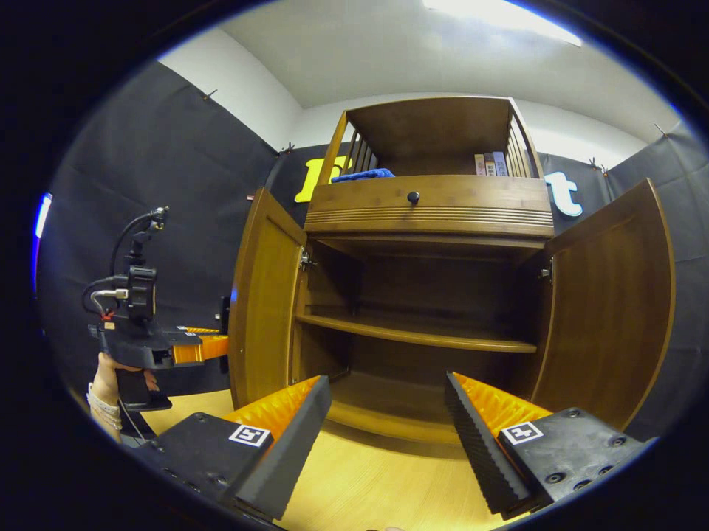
Give me the range from the camera to the bare shelf at pixel column 420, row 335. Answer in centimeters.
43.9

As seen in the photo, which lies farther from the camera: the brown wooden shoe cabinet at pixel column 427, row 214 or the blue cloth at pixel column 365, row 175?
blue cloth

Check whether the distance from the camera to pixel column 270, row 383 exceeds 30 cm.
yes

